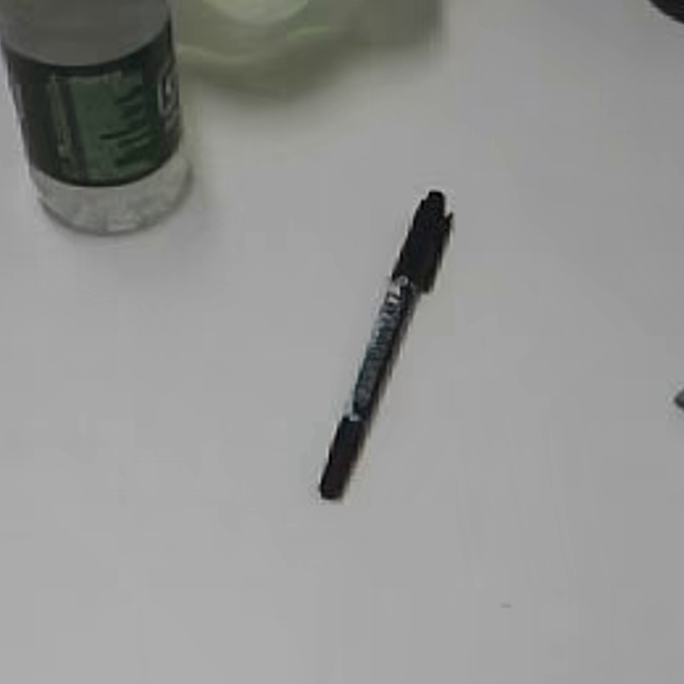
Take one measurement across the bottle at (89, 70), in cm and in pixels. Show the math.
Physical size ≈ 5.7 cm
Edges: (7, 79), (175, 61)
Size in pixels = sqrt((175 - 7)^2 + (79 - 61)^2) = 169 px
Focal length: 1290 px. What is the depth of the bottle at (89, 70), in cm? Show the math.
Depth = focal length * physical size / size in pixels = 1290 * 5.7 / 169 = 43.5 cm
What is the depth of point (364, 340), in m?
0.456
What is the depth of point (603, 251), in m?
0.480
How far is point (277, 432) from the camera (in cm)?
43.4
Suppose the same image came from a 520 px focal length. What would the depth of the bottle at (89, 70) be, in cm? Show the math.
Depth = focal length * physical size / size in pixels = 520 * 5.7 / 169 = 17.5 cm
